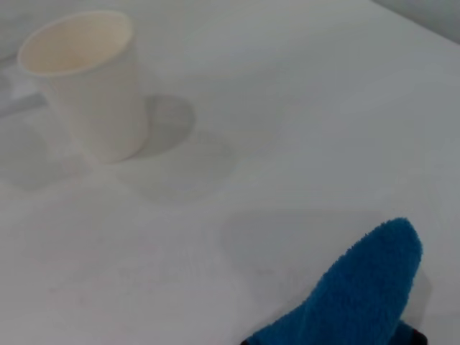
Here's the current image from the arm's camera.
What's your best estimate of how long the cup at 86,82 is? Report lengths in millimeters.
93 mm
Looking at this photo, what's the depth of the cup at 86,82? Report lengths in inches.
10.3 in
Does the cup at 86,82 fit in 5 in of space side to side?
yes
